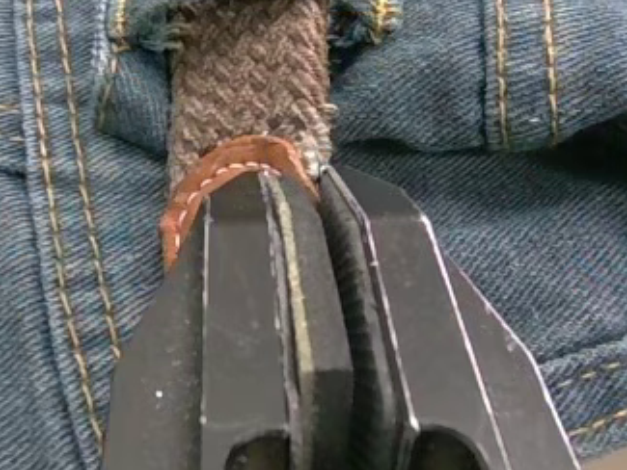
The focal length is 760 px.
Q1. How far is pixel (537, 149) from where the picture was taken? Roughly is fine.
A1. 11 cm

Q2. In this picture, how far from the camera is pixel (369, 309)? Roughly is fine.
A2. 7 cm

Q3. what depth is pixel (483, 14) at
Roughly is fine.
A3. 11 cm

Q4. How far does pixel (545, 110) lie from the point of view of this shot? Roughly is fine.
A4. 11 cm

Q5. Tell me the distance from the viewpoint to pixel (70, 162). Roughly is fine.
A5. 11 cm

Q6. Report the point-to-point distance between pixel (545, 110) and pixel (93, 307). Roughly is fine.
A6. 7 cm

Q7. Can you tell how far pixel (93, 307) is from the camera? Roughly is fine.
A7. 10 cm

